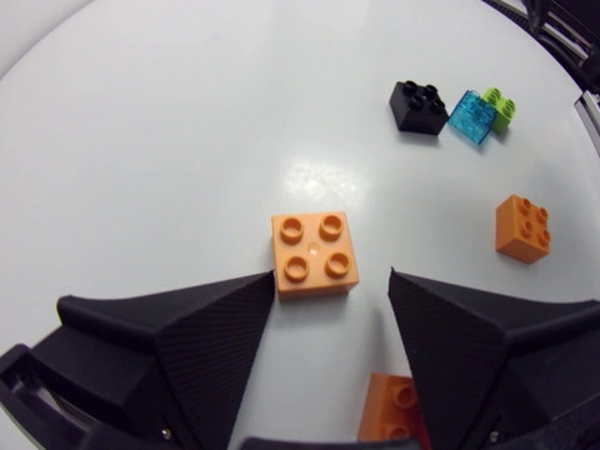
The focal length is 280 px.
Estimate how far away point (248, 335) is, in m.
0.10
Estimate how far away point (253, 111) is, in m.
0.17
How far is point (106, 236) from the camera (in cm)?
11.2
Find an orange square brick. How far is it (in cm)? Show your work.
Pixel: (315, 254)
Endpoints: (274, 258), (353, 250)
Size in pixels = √((353 - 274)² + (258 - 250)²) = 79 px
Physical size ≈ 3.1 cm
Depth = focal length × physical size / size in pixels = 280 × 3.1 / 79 = 11.0 cm
